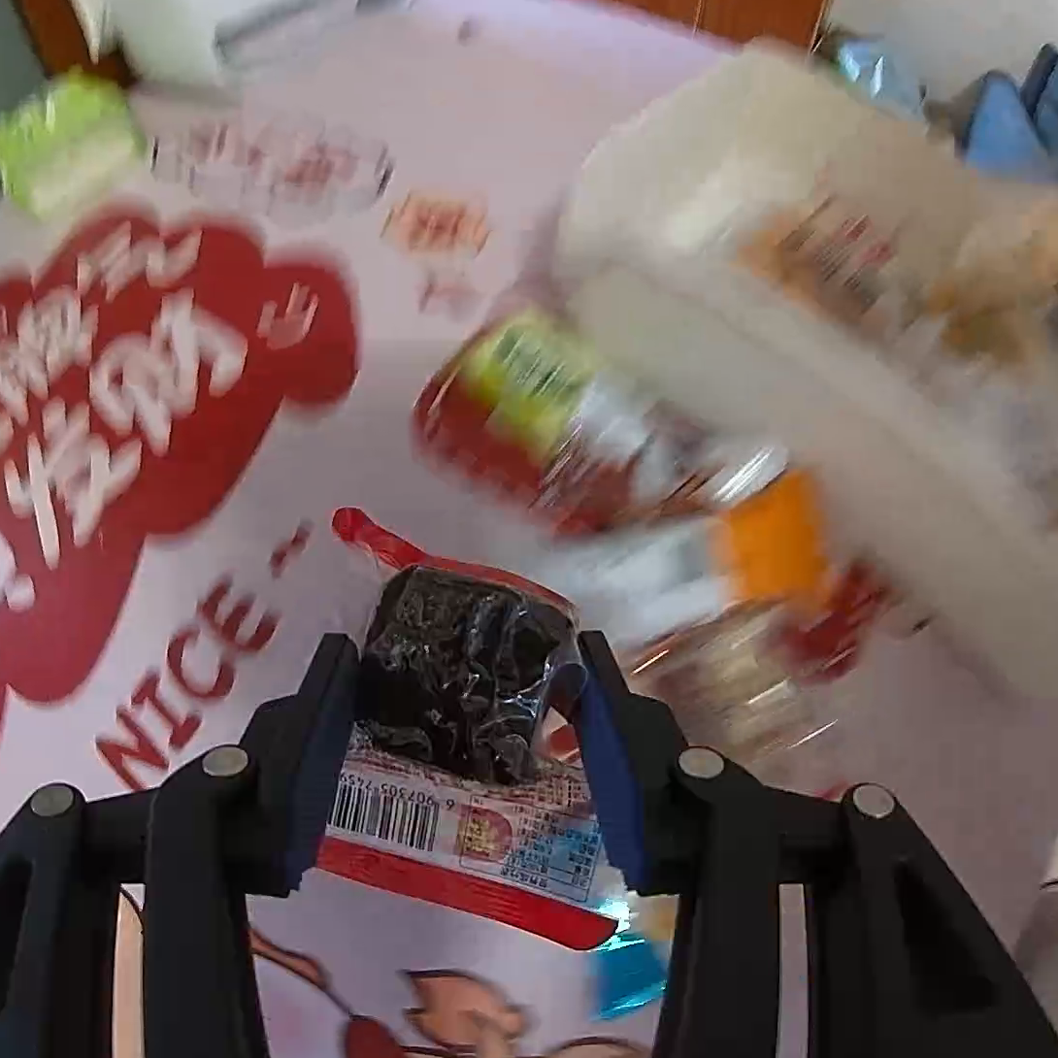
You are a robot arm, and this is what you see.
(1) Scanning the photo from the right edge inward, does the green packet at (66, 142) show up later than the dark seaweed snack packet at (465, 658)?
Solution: Yes.
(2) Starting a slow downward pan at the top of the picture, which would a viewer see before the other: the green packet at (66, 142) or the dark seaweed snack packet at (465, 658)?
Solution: The green packet.
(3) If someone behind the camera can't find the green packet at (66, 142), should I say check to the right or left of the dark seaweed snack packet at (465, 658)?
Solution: Left.
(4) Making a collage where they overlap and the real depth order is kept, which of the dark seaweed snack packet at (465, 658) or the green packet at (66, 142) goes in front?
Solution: The dark seaweed snack packet.
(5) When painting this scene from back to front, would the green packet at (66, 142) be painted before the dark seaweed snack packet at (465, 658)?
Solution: Yes.
